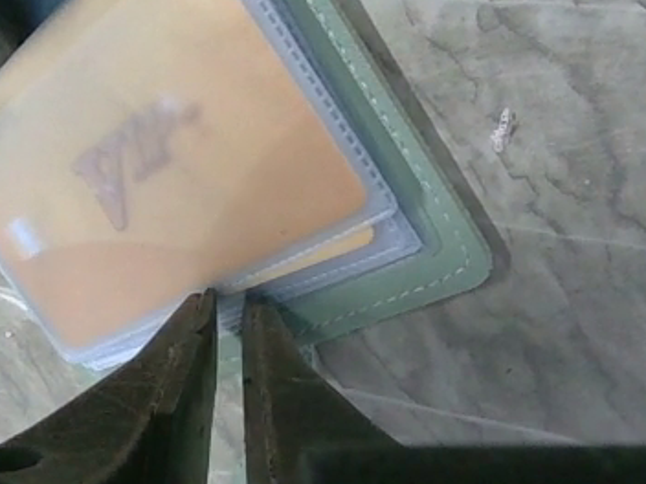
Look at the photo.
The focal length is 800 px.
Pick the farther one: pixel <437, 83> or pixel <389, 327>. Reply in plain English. From the camera's viewpoint, the farther of pixel <437, 83> and pixel <389, 327> is pixel <389, 327>.
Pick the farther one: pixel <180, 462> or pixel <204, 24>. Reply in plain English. From the camera's viewpoint, the farther of pixel <180, 462> and pixel <204, 24> is pixel <204, 24>.
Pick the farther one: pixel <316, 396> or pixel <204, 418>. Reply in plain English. From the camera's viewpoint, the farther of pixel <316, 396> and pixel <204, 418> is pixel <204, 418>.
